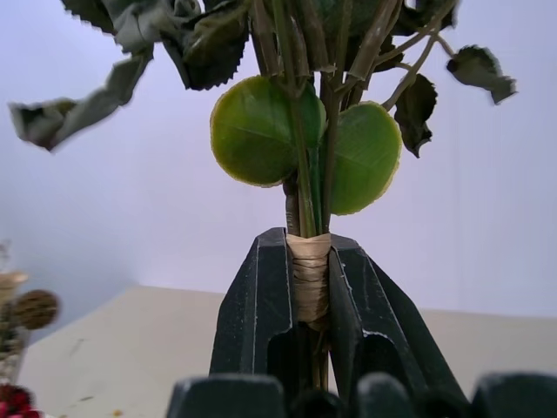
Question: I'm wondering how far the surface at [333, 208] is from the surface at [358, 63]. Use millimeters. A rough figure will do. Write numbers in words.
Answer: Thirty-four millimetres.

Question: How far back is the surface at [438, 270] relative to the surface at [358, 63], as seen by the camera? Use millimeters. A rough figure will do. Write numbers in words.
Answer: Four hundred ninety-seven millimetres.

Question: Say the depth of the surface at [331, 288]. Use millimeters. A rough figure will do. Write numbers in words.
Answer: Eighty-one millimetres.

Question: So how far away from us is the surface at [333, 208] in this picture? Use millimeters. A rough figure will do. Write numbers in words.
Answer: Eighty-six millimetres.

Question: Checking: how far is the surface at [443, 255] from my camera right now? Use millimeters. A rough figure will do. Write numbers in words.
Answer: Five hundred sixty-seven millimetres.

Question: Check: the surface at [322, 259] nearer than 40 millimetres to camera? (yes/no)
Answer: No.

